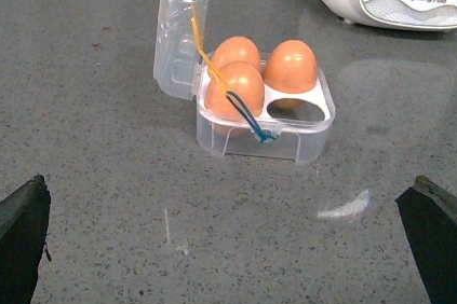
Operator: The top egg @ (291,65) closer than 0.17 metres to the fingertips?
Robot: nope
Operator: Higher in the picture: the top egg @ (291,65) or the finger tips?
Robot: the top egg @ (291,65)
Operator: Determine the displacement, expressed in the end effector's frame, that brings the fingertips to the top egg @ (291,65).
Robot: right: 0.072 metres, down: 0.071 metres, forward: 0.222 metres
